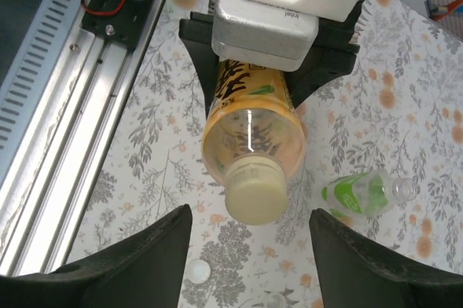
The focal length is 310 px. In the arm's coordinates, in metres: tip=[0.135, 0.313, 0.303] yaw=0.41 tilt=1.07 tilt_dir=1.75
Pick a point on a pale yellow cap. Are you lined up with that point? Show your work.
Pale yellow cap: pixel (255, 194)
Going straight down, the gripper lands at: (245, 215)
Offset right in the picture ~ 0.003 m
Offset up in the picture ~ 0.011 m
Picture right, in the arm's axes = (cos(yaw), sin(yaw)) = (cos(0.41), sin(0.41)) = (0.917, 0.399)
Picture up, in the arm's axes = (-sin(yaw), cos(yaw)) = (-0.399, 0.917)
Move = offset right * picture right + offset up * picture up = 0.003 * (0.917, 0.399) + 0.011 * (-0.399, 0.917) = (-0.002, 0.011) m
Goal = tip + move = (0.135, 0.313) + (-0.002, 0.011) = (0.133, 0.324) m
Distance to move = sqrt((-0.002)**2 + 0.011**2) = 0.011 m
Lined up (within 0.02 m)? 0.011 < 0.02, so yes
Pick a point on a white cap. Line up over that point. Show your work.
White cap: pixel (199, 272)
Going straight down, the gripper lands at: (245, 215)
Offset right in the picture ~ 0.046 m, after correcting for the viewing angle (in raw pixels, the point is left of the landing spot)
Offset up in the picture ~ -0.069 m
Picture right, in the arm's axes = (cos(yaw), sin(yaw)) = (cos(0.41), sin(0.41)) = (0.917, 0.399)
Picture up, in the arm's axes = (-sin(yaw), cos(yaw)) = (-0.399, 0.917)
Move = offset right * picture right + offset up * picture up = 0.046 * (0.917, 0.399) + (-0.069) * (-0.399, 0.917) = (0.070, -0.045) m
Goal = tip + move = (0.135, 0.313) + (0.070, -0.045) = (0.205, 0.268) m
Distance to move = sqrt(0.070**2 + (-0.045)**2) = 0.083 m
Lined up before moving (within 0.02 m)? 0.083 >= 0.02, so no
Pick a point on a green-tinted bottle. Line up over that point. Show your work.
Green-tinted bottle: pixel (358, 194)
Going straight down, the gripper lands at: (245, 215)
Offset right in the picture ~ 0.234 m
Offset up in the picture ~ 0.037 m
Picture right, in the arm's axes = (cos(yaw), sin(yaw)) = (cos(0.41), sin(0.41)) = (0.917, 0.399)
Picture up, in the arm's axes = (-sin(yaw), cos(yaw)) = (-0.399, 0.917)
Move = offset right * picture right + offset up * picture up = 0.234 * (0.917, 0.399) + 0.037 * (-0.399, 0.917) = (0.200, 0.127) m
Goal = tip + move = (0.135, 0.313) + (0.200, 0.127) = (0.335, 0.440) m
Distance to move = sqrt(0.200**2 + 0.127**2) = 0.237 m
Lined up before moving (within 0.02 m)? 0.237 >= 0.02, so no
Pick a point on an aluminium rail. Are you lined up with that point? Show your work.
Aluminium rail: pixel (71, 106)
Going straight down, the gripper lands at: (245, 215)
Offset right in the picture ~ -0.127 m
Offset up in the picture ~ 0.142 m
Picture right, in the arm's axes = (cos(yaw), sin(yaw)) = (cos(0.41), sin(0.41)) = (0.917, 0.399)
Picture up, in the arm's axes = (-sin(yaw), cos(yaw)) = (-0.399, 0.917)
Move = offset right * picture right + offset up * picture up = -0.127 * (0.917, 0.399) + 0.142 * (-0.399, 0.917) = (-0.173, 0.080) m
Goal = tip + move = (0.135, 0.313) + (-0.173, 0.080) = (-0.038, 0.393) m
Distance to move = sqrt((-0.173)**2 + 0.080**2) = 0.191 m
Lined up (within 0.02 m)? 0.191 >= 0.02, so no
